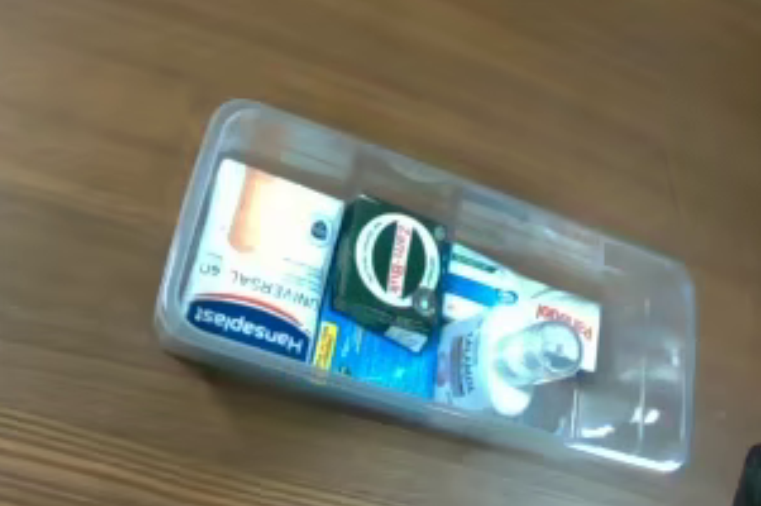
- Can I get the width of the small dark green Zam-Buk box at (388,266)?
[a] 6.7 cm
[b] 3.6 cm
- a
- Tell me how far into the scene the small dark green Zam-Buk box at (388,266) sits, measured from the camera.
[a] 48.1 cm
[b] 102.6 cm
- a
